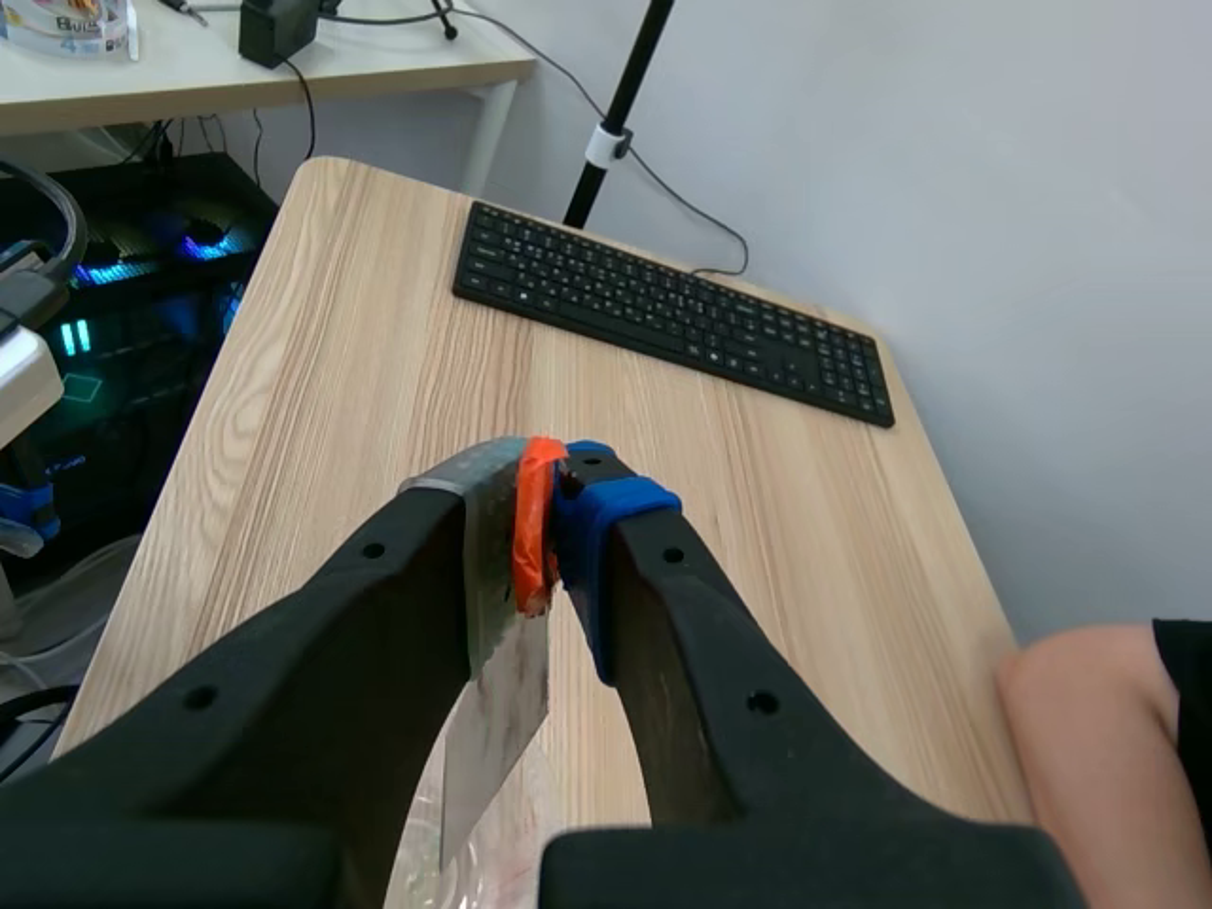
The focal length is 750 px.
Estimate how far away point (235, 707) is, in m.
0.062
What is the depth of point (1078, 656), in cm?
47.9
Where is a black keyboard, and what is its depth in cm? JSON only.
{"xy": [533, 269], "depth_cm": 61.1}
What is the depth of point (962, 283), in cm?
71.6
